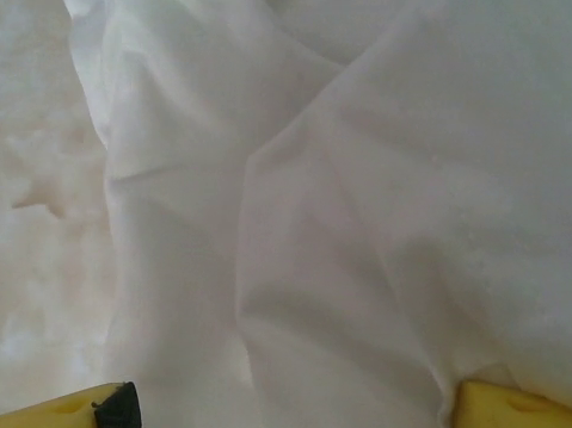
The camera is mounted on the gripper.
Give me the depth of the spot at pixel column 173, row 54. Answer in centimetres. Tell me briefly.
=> Along the camera's viewing axis, the spot at pixel column 173, row 54 is 13.3 cm out.
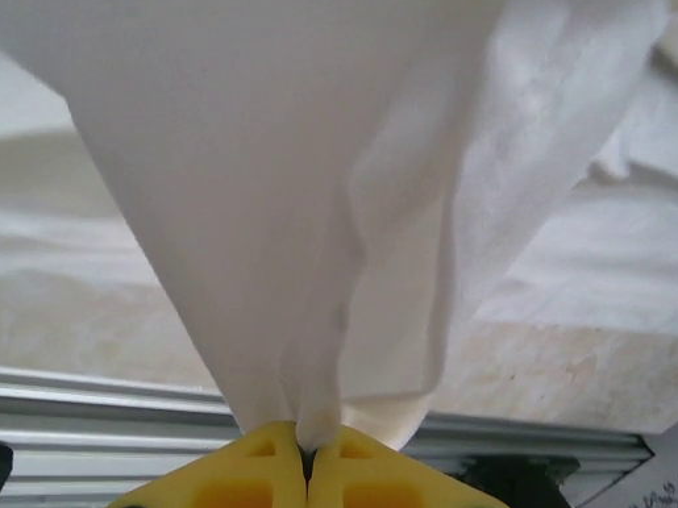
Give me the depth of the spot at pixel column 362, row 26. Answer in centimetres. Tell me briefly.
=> Along the camera's viewing axis, the spot at pixel column 362, row 26 is 17.1 cm out.
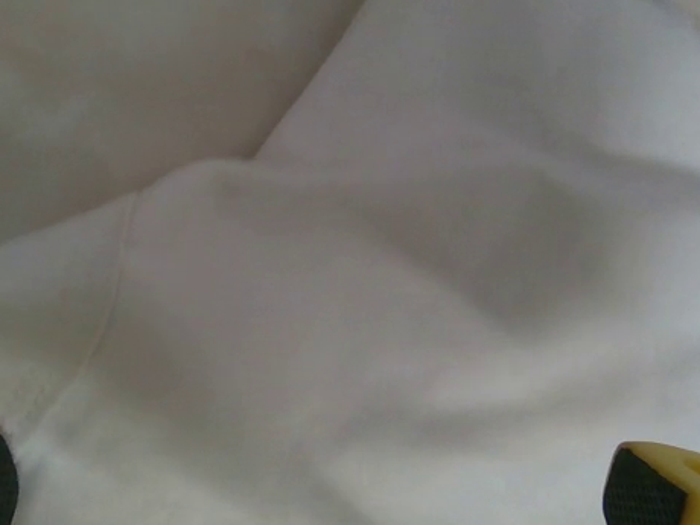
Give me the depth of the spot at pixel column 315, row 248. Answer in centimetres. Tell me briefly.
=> Along the camera's viewing axis, the spot at pixel column 315, row 248 is 11.7 cm out.
